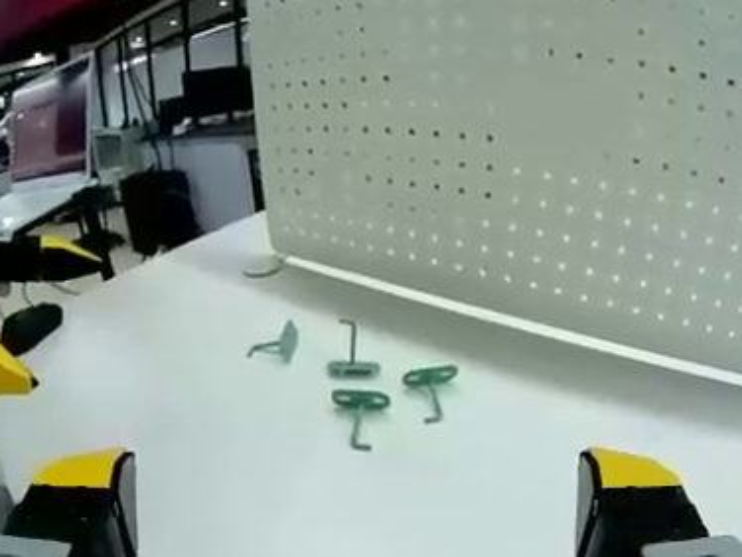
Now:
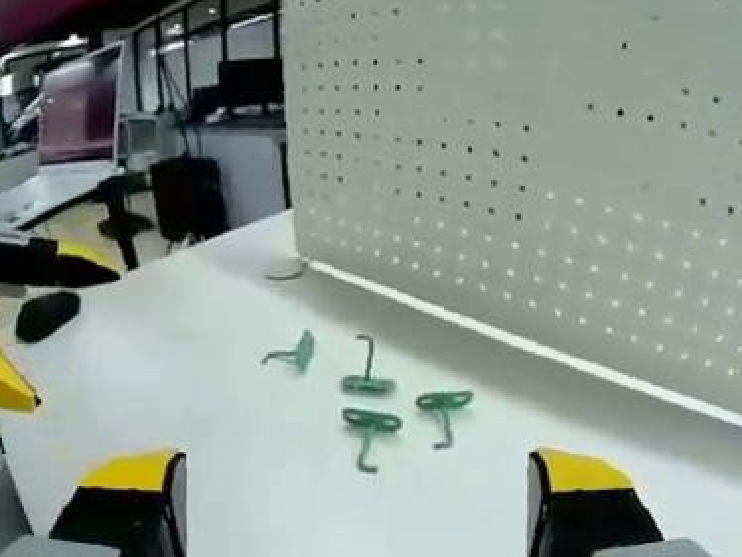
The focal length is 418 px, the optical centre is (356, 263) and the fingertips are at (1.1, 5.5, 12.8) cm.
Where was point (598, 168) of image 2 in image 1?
[565, 143]
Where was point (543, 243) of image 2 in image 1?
[514, 219]
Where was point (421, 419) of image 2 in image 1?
[409, 396]
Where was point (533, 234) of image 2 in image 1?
[503, 210]
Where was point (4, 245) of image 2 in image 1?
out of view
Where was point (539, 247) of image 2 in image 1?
[510, 223]
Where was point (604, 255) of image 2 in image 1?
[574, 225]
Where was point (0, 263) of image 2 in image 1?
out of view
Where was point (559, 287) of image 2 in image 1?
[533, 260]
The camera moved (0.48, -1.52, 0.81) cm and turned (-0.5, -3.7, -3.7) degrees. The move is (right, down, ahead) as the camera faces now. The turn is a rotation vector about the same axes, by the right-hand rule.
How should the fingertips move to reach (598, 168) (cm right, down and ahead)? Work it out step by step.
Same point in image 1: (565, 143)
Lens distortion: too large to triangulate
Depth ≈ 27.9 cm
Right of the camera ≈ 18.9 cm
Down from the camera ≈ -7.4 cm
From the fingertips = (right, down, depth) - fingertips = (18.9, -7.4, 27.9) - (1.1, 5.5, 12.8) = (17.8, -12.9, 15.1) cm
Between the fingers? no
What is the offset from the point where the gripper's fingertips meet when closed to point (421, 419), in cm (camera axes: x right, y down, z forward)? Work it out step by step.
Same point in image 1: (409, 396)
Lens distortion: too large to triangulate
Depth ≈ 30.3 cm
Right of the camera ≈ 5.1 cm
Down from the camera ≈ 12.0 cm
From the fingertips = (right, down, depth) - fingertips = (5.1, 12.0, 30.3) - (1.1, 5.5, 12.8) = (4.0, 6.5, 17.5) cm
Between the fingers? no
